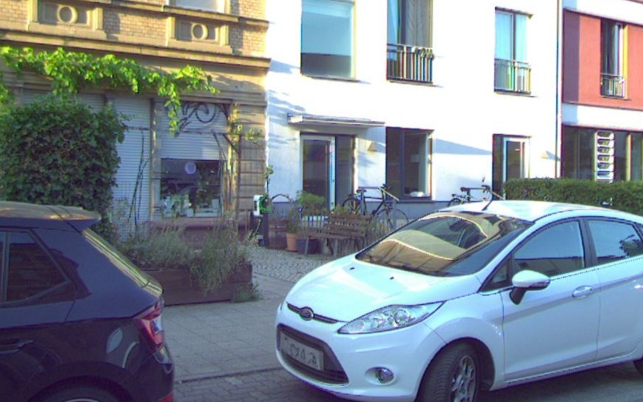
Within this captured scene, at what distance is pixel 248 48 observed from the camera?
1684 cm

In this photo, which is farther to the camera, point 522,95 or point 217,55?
point 522,95

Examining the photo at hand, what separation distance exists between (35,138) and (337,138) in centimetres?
1211

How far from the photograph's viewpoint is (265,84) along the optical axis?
55.9 feet

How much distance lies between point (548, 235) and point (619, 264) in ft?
1.93

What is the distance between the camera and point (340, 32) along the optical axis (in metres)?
19.3

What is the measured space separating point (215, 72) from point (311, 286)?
1177cm

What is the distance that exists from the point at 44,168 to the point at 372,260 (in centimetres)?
405

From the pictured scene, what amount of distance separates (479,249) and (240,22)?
12113 millimetres

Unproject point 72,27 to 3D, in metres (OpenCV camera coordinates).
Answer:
(-5.07, -3.40, 14.62)

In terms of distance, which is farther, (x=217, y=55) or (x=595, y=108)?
(x=595, y=108)

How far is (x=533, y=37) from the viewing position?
72.0 ft

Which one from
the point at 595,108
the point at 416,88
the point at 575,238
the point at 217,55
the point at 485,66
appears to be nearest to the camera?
the point at 575,238

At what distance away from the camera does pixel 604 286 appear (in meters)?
5.90

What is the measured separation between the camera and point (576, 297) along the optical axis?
223 inches

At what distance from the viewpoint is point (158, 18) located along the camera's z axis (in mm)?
15671

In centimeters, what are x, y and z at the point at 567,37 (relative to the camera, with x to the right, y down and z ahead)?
(769, -494, 2296)

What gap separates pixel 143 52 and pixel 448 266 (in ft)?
38.6

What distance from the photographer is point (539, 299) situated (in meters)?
5.44

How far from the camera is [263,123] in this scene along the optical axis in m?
17.1

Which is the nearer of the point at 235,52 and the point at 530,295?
the point at 530,295

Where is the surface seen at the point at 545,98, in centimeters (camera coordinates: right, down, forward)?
(684, -303, 2237)

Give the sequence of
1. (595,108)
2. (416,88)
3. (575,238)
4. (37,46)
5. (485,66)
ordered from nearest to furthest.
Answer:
(575,238)
(37,46)
(416,88)
(485,66)
(595,108)
